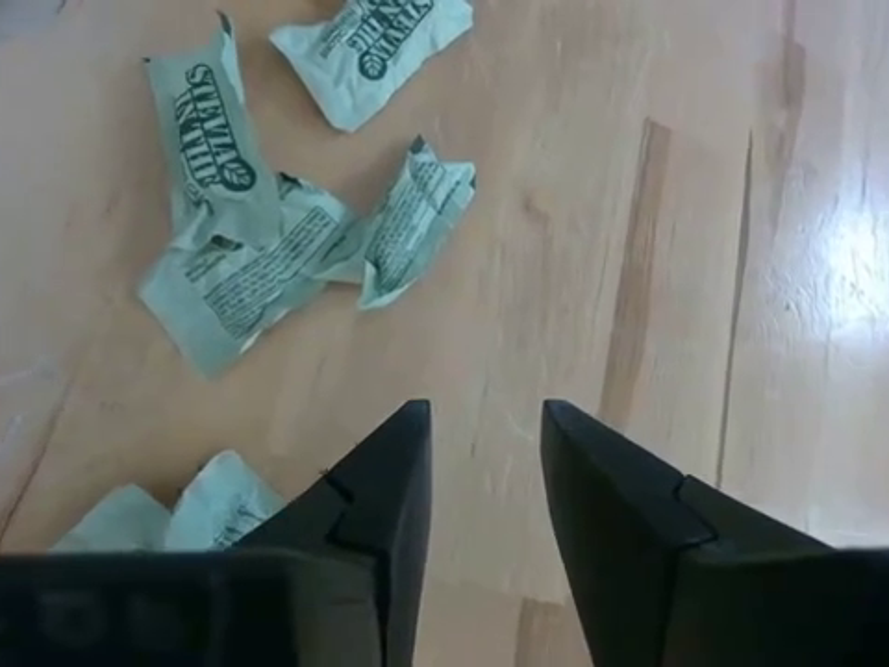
Determine the left-right offset of the rectangular packet at pixel (221, 176) from the fingertips. A rough figure will do. 6 cm left
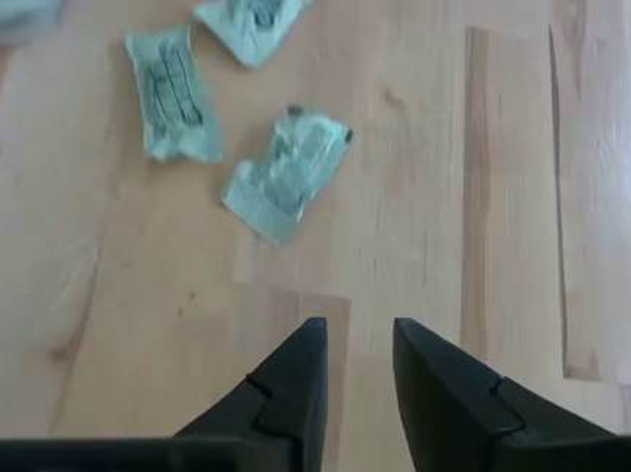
Determine the left-right offset of the rectangular packet at pixel (178, 115) from the fingertips. A rough figure will do. 6 cm left
